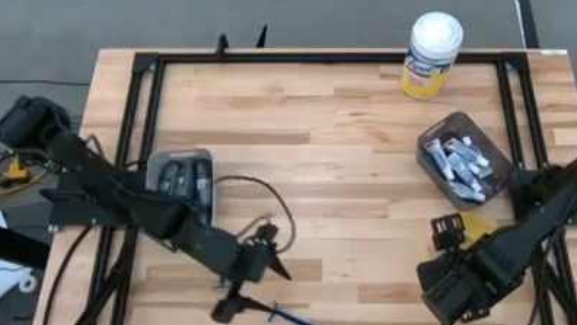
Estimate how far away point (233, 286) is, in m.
0.78
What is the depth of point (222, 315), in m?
0.73
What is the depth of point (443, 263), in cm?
77.2
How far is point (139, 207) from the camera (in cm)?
71.1
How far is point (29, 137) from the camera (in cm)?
68.8
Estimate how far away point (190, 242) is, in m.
0.70
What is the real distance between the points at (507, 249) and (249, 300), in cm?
41.3
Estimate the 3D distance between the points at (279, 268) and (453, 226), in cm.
31.9
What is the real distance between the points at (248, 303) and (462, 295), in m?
0.34
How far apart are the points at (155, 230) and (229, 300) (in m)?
0.16
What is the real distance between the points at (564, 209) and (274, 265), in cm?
48.2
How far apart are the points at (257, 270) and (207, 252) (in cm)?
9.3
